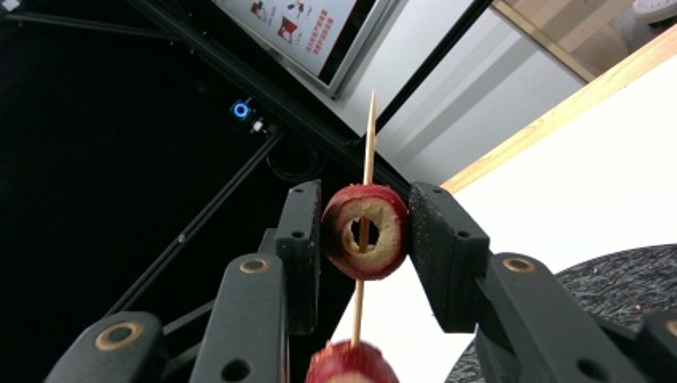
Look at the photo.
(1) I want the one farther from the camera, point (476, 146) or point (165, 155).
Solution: Point (476, 146), I'd say.
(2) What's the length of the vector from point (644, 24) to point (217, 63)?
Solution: Somewhere around 187 cm.
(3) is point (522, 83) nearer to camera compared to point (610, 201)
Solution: No.
